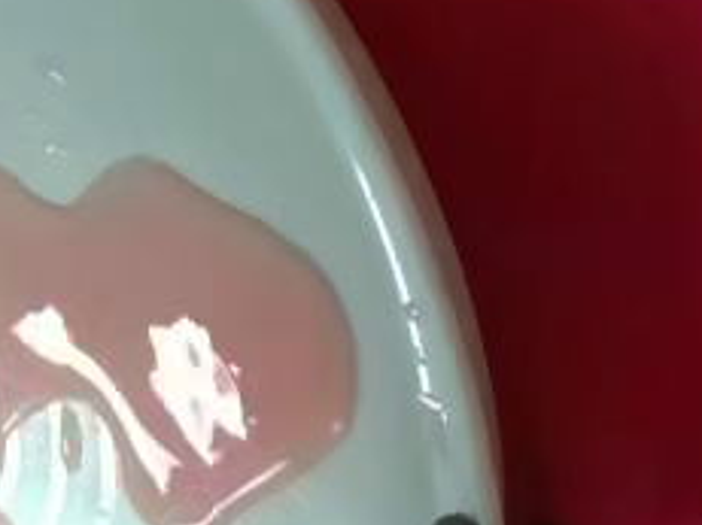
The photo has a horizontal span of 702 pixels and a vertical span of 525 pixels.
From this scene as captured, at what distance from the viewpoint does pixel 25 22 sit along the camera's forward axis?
111mm

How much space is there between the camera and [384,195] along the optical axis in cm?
9.8

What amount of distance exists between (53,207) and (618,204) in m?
0.07

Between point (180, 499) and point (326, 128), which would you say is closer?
point (326, 128)

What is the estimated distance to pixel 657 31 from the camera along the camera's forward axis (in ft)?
0.26

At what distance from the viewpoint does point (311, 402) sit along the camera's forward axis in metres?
0.11

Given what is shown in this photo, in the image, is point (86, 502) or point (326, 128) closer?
point (326, 128)

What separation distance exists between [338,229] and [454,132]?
17 mm

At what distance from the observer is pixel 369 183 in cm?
9.8

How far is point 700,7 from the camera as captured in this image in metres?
0.08

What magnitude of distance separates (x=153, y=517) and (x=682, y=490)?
0.07 m

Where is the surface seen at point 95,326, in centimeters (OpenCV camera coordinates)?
(-2.9, 0.7, 12.2)

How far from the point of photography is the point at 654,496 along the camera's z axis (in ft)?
0.30

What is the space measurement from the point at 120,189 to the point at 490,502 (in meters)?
0.05

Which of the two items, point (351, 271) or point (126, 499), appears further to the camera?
point (126, 499)

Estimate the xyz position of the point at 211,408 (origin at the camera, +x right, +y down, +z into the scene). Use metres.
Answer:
(-0.015, 0.017, 0.118)

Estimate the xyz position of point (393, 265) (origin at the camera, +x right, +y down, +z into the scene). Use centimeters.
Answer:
(0.5, 0.0, 10.1)

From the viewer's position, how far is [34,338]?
12.7 cm

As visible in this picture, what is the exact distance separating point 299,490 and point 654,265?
51 mm

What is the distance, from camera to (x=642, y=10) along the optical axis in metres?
0.08
